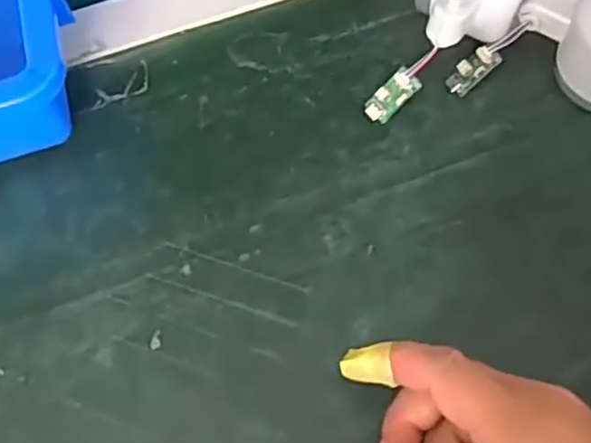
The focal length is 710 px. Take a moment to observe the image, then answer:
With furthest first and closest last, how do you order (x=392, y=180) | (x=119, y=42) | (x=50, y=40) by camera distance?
(x=119, y=42) → (x=392, y=180) → (x=50, y=40)

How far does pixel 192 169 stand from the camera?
38.1cm

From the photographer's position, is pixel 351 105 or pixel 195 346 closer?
pixel 195 346

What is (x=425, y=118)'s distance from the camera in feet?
1.26

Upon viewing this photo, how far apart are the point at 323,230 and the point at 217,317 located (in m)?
0.07

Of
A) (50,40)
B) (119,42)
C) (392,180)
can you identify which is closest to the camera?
(50,40)

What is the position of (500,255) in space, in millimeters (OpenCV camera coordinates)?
(101, 16, 352)

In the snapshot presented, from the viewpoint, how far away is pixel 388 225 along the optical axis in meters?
0.36

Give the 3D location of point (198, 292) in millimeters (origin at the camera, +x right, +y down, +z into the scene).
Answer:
(-47, 34, 356)

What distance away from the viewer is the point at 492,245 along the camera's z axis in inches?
13.92

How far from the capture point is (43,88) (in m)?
0.32

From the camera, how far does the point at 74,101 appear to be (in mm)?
398

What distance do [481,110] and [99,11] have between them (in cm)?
23.5

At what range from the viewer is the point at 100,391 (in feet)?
1.12

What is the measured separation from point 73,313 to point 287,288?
0.10m

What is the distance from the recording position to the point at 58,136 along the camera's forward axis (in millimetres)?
378

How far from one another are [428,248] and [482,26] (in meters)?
0.12

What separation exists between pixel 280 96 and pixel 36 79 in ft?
0.43

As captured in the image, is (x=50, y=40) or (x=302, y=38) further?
(x=302, y=38)

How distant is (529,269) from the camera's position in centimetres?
34.9

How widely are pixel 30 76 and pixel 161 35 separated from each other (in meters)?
0.11

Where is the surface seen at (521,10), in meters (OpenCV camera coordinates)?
(0.122, -0.114, 0.366)
